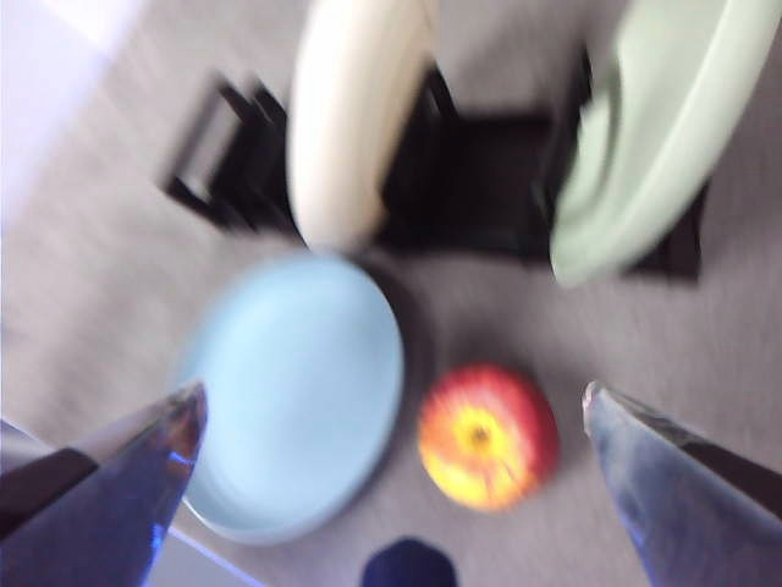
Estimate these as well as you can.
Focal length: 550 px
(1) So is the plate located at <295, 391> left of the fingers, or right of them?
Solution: left
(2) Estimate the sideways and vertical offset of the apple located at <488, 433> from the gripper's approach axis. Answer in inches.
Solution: To center the apple located at <488, 433> on the tool axis, the gripper moves 1.7 in right and 3.5 in down.
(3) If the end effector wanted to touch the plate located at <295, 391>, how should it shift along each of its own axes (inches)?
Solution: Using the gripper's own axes, the move from the fingertips to the plate located at <295, 391> is 3.0 in left, 5.6 in down and 9.3 in forward.
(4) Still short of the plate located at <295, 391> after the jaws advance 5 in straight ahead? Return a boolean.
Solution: True
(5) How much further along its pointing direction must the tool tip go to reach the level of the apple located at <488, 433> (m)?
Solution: The apple located at <488, 433>: 0.111 m.
